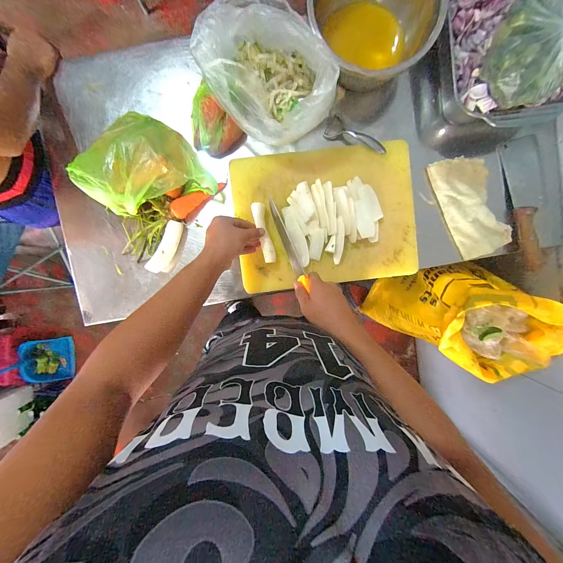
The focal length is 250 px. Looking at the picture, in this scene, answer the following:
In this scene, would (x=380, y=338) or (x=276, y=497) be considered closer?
(x=276, y=497)

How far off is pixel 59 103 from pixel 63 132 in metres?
0.057

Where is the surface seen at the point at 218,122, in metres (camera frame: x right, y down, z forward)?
(-0.129, -0.329, 0.510)

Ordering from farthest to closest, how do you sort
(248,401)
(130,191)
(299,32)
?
(130,191), (299,32), (248,401)

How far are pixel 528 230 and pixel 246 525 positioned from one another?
0.767 metres

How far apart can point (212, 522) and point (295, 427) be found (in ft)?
0.287

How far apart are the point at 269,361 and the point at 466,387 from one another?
44.94 inches

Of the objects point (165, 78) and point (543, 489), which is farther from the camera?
point (543, 489)

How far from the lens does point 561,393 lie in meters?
0.696

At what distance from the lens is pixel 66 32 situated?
3.812ft

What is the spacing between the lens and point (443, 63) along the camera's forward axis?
526 millimetres

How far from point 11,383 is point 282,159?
1770mm

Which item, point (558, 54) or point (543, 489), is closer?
point (558, 54)

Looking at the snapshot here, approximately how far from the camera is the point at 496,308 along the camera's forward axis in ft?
2.012

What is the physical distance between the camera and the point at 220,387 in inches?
9.00

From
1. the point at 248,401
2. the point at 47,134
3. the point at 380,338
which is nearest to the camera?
the point at 248,401

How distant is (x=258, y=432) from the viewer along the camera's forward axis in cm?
18.4

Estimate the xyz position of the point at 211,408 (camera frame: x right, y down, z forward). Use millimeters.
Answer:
(-57, 103, 199)

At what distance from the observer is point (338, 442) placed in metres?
0.190

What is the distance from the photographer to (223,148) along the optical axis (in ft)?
1.783

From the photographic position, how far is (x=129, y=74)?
0.554m

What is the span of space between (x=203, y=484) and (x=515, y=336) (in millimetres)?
850

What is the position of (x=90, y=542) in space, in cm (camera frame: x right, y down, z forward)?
(-9.3, 12.7, 12.0)
